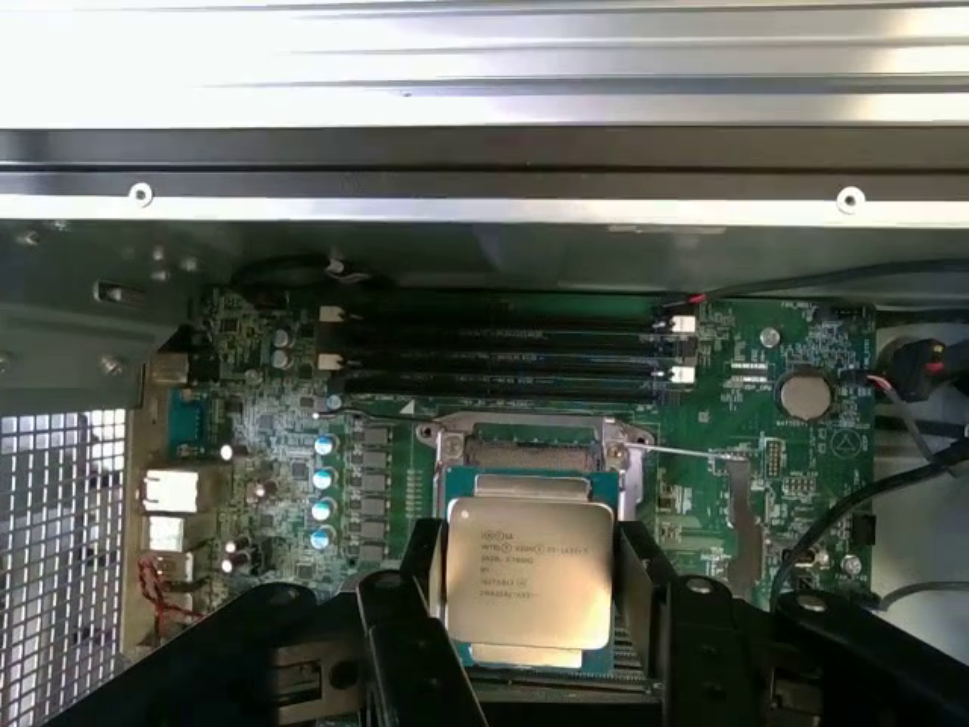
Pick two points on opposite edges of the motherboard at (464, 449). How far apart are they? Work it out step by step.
Real span ~ 30.7 cm
Edges: (168, 449), (872, 449)
Apparent span = 872 - 168 = 704 px
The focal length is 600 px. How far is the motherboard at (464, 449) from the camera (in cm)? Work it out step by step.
Depth = focal length * real span / apparent span = 600 * 30.7 / 704 = 26.2 cm
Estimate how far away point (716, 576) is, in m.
0.254
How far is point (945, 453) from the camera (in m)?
0.213
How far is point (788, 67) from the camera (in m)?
0.275
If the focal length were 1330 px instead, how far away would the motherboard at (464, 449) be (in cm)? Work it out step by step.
Depth = focal length * real span / apparent span = 1330 * 30.7 / 704 = 58.0 cm
